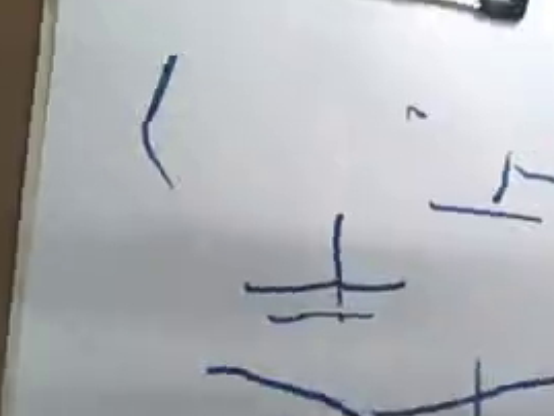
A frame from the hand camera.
Point 163,192 sits 0.286 m from the camera.
Measured from the camera, point 429,184 is 0.279 m away.
From the lens, point 231,338 is about 0.288 m away.
In this image, the depth of point 85,369 is roughly 0.292 m.
The distance from the camera to point 106,361 comes out to 0.292 m.
Point 377,73 has a depth from the camera of 0.277 m.
Measured from the camera, point 390,338 is 0.284 m away.
The 3D distance between point 231,338 and point 85,369 comes to 0.054 m.
